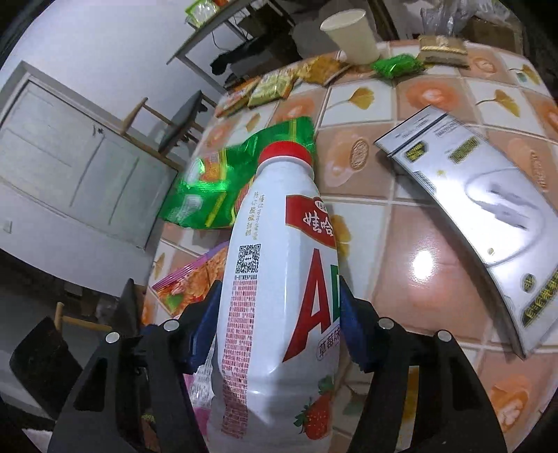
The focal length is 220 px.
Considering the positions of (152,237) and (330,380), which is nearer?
(330,380)

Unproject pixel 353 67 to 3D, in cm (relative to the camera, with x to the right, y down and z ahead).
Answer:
(12.2, -25.7, 25.0)

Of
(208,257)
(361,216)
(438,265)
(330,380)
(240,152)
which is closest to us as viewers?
(330,380)

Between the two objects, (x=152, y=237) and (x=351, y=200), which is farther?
(x=152, y=237)

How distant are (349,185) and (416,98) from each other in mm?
144

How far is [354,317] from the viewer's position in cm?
8.1

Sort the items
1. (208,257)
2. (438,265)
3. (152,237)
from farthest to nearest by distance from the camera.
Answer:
(152,237) > (208,257) > (438,265)

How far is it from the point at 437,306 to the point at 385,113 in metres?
0.201

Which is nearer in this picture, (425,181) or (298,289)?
(298,289)

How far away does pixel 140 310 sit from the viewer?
53.0 cm

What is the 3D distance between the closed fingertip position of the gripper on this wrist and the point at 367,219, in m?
0.095

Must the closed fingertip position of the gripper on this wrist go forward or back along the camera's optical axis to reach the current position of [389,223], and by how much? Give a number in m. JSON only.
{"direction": "forward", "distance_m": 0.025}

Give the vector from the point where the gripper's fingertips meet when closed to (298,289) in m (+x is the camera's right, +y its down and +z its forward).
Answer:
(0.008, -0.013, -0.046)

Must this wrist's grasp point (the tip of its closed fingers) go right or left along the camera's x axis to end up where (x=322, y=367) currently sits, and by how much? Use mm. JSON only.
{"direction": "right", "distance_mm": 18}

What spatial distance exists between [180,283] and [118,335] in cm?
16.5

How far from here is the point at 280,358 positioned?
69 millimetres

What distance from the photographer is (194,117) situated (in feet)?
3.190

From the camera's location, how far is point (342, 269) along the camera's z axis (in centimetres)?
16.4

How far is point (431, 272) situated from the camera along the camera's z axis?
0.396 ft

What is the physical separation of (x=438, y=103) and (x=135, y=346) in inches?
12.33

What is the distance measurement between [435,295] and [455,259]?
0.030 metres

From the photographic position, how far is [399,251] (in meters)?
0.141

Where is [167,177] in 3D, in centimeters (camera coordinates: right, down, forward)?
(-96.7, -46.6, 169.4)

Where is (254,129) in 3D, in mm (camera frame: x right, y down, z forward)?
(-36, -168, 330)

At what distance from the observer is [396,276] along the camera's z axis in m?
0.136

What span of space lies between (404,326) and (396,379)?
93mm

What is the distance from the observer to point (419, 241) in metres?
0.134
